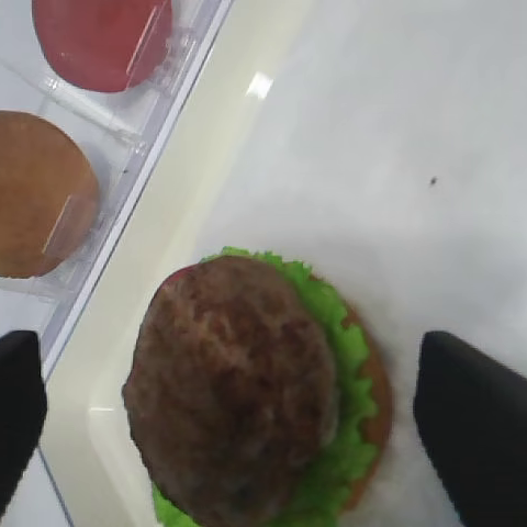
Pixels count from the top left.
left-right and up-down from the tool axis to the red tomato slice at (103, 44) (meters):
left: 0.071 and up: 0.062
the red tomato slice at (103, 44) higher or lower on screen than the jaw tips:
higher
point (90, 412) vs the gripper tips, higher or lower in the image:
lower
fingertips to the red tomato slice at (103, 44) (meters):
0.237
